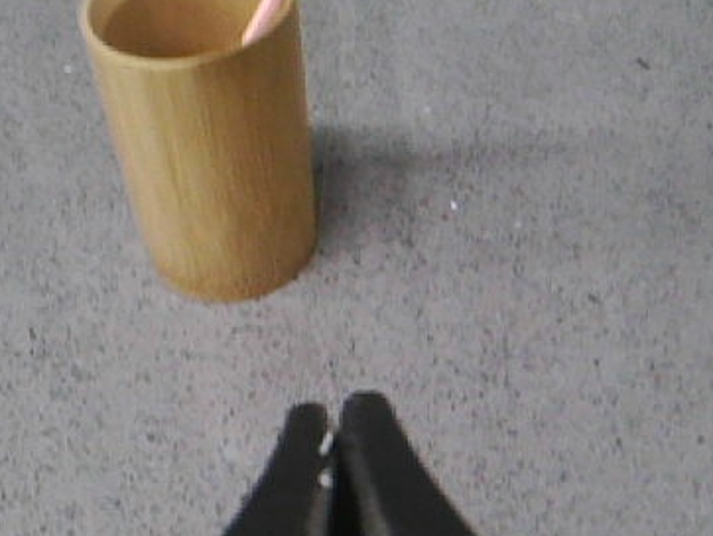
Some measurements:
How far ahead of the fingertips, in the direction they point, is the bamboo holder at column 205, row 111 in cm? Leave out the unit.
23.8
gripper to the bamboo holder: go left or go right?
left
